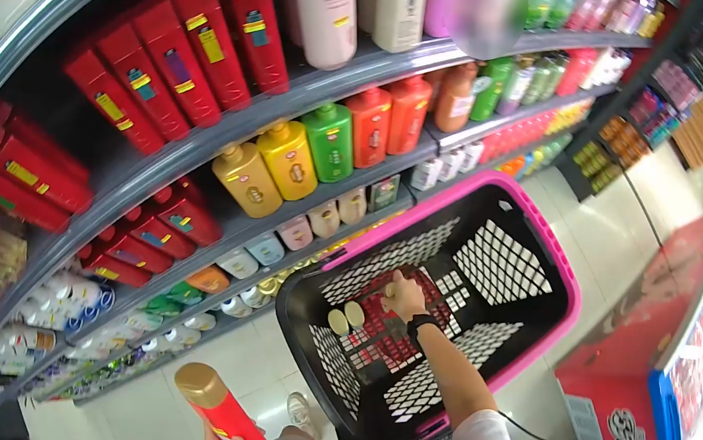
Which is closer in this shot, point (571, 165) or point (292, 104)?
point (292, 104)

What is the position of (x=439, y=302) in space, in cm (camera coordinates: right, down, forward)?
(27.9, 25.6, 93.2)

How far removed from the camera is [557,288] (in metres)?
0.56

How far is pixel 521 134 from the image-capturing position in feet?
3.40

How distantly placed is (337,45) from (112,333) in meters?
1.05

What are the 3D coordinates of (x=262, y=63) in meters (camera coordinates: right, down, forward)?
(-0.111, -0.204, 0.353)

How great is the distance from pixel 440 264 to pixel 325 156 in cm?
56.5

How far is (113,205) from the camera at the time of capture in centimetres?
36.0

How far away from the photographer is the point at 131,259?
521mm

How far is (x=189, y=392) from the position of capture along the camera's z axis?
0.26 m

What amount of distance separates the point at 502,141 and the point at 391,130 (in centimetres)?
59.4

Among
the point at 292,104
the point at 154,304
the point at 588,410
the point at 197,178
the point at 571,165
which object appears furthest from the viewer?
the point at 571,165

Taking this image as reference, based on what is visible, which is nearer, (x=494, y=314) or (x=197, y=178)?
(x=197, y=178)

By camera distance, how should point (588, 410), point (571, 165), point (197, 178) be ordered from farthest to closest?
1. point (571, 165)
2. point (588, 410)
3. point (197, 178)

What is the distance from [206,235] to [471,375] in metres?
0.58

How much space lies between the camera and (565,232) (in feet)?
4.93

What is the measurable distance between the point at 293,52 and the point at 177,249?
1.566 feet

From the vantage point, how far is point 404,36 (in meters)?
0.40

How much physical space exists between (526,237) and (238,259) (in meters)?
0.75

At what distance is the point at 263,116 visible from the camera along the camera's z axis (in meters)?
0.43

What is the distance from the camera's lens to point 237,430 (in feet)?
0.92

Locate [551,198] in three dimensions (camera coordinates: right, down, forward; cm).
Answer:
(118.6, -16.9, 158.2)
